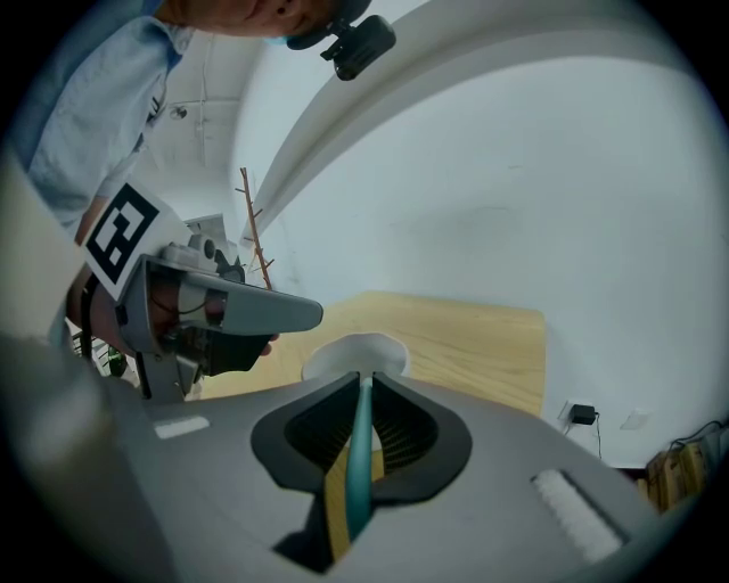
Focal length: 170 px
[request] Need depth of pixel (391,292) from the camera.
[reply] About 63.1 centimetres.
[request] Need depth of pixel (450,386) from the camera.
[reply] About 19.4 centimetres.
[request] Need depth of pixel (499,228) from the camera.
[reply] About 32.4 centimetres.
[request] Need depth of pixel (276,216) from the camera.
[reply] About 133.3 centimetres.
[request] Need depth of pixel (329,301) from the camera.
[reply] About 102.1 centimetres.
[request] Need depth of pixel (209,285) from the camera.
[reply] About 8.5 centimetres.
